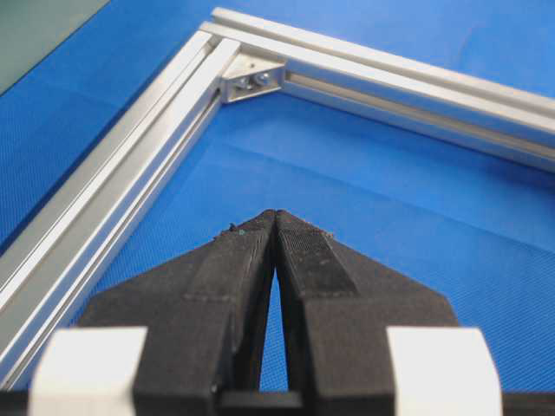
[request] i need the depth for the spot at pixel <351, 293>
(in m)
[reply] 0.078 meters
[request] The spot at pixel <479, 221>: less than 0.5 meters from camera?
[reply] Yes
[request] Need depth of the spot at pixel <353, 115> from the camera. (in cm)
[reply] 32.2 centimeters
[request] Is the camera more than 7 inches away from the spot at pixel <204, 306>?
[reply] No
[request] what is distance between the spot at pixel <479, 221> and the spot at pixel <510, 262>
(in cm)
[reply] 2.6 centimeters
